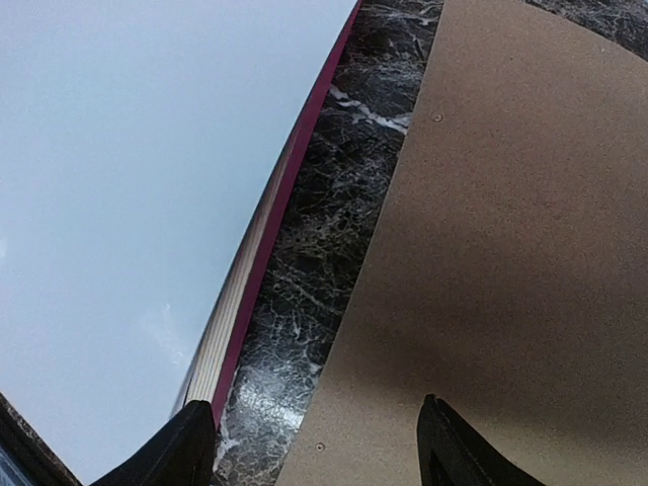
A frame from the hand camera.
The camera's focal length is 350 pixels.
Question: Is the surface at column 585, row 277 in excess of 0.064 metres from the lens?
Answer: Yes.

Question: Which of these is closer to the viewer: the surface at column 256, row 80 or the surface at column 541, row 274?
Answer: surface at column 541, row 274

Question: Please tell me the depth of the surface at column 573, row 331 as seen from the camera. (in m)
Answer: 0.138

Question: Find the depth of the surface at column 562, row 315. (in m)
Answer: 0.140

